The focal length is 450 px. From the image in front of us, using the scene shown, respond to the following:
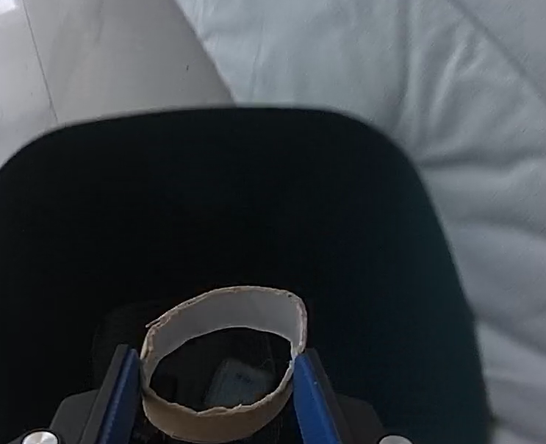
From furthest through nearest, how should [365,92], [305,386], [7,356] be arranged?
[365,92], [7,356], [305,386]

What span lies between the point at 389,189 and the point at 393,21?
0.09 metres

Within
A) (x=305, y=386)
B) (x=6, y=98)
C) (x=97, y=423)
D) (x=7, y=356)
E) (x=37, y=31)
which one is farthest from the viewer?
(x=37, y=31)

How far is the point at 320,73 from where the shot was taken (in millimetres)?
252

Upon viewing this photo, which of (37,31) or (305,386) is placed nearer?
(305,386)

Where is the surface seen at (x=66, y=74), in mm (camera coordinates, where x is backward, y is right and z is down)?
(-539, -271, -202)

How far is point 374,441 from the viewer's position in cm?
7.8

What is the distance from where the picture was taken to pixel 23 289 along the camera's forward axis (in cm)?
18.7

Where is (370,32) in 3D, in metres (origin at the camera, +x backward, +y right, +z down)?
(-0.207, 0.050, -0.093)

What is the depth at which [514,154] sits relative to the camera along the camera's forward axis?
0.545 feet

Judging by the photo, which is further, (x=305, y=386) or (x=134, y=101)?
(x=134, y=101)

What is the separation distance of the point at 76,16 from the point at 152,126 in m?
0.52

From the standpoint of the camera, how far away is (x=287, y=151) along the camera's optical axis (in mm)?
235

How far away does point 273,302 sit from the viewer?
0.16 metres

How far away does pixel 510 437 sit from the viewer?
0.585 feet

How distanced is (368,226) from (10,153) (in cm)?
43.2

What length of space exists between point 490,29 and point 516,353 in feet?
0.46

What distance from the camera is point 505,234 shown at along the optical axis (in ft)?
0.59

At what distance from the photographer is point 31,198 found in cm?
18.8

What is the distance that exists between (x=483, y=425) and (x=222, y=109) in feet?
0.66

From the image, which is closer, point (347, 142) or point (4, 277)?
point (4, 277)

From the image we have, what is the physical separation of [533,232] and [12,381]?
8.98 inches

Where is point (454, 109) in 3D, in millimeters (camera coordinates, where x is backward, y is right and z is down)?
(-186, 82, -50)
